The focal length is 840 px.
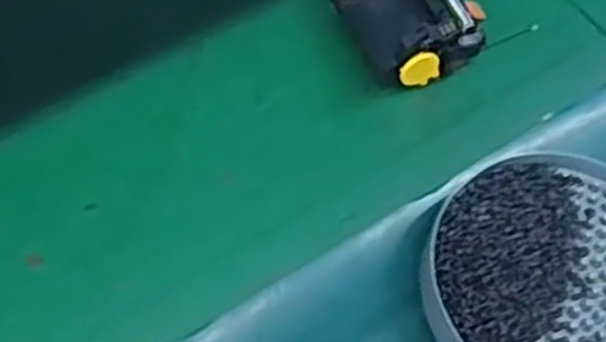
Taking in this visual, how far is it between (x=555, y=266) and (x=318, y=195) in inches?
4.32

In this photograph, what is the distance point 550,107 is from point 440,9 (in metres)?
0.07

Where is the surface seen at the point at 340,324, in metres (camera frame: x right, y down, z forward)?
(0.016, 0.064, 0.347)

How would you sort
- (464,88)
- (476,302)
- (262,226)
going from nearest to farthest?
(476,302)
(262,226)
(464,88)

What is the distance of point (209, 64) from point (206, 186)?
0.07 metres

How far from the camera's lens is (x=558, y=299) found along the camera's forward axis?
35.3 cm

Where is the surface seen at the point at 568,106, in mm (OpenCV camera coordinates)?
(128, -31, 418)

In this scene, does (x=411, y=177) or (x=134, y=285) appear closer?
(x=134, y=285)

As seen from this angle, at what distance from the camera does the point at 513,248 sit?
35.3 centimetres

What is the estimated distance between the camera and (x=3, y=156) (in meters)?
0.38

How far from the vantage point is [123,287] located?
0.37 metres

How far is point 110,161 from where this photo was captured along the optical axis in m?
0.39

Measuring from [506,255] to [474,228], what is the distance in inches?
0.66

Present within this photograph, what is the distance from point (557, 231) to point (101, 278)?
19.9cm

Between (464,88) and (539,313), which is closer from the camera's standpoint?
(539,313)

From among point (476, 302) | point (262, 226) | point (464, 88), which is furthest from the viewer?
point (464, 88)

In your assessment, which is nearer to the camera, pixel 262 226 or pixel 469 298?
pixel 469 298

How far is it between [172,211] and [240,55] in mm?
91

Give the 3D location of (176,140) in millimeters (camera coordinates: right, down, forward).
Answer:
(-61, -15, 399)

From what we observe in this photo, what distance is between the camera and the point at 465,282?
34.5 cm

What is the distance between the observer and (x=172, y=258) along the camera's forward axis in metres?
0.38

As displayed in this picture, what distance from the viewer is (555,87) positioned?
42.9cm

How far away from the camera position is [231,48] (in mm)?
427
